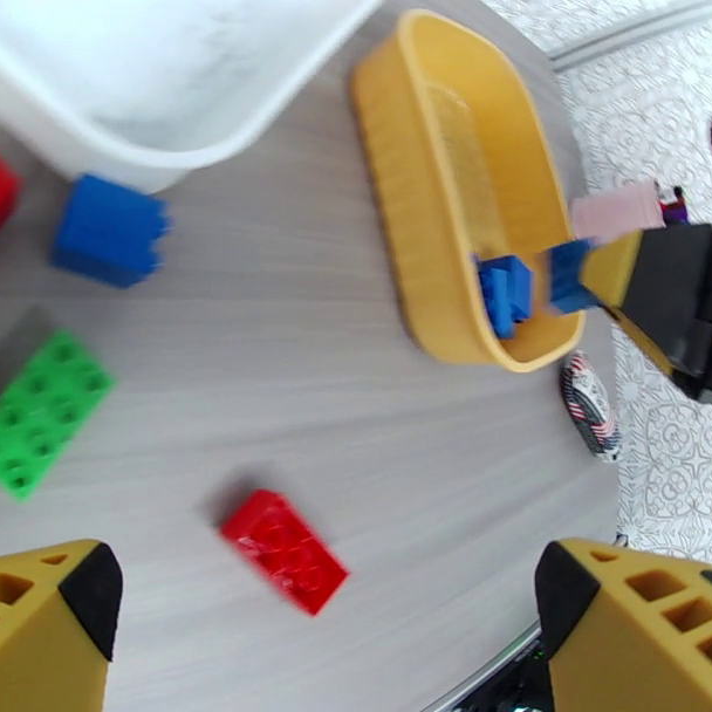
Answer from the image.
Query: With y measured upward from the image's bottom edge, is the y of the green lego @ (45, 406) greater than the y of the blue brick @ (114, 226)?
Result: no
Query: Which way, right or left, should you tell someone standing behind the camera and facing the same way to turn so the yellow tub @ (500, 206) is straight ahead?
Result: right
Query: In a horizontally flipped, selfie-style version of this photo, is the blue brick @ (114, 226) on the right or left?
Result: right
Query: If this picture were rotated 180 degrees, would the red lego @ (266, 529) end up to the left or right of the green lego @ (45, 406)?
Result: left
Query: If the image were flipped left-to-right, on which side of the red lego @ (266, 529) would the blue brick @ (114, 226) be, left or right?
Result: right
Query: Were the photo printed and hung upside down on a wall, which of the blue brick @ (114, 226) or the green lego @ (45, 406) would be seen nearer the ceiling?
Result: the green lego
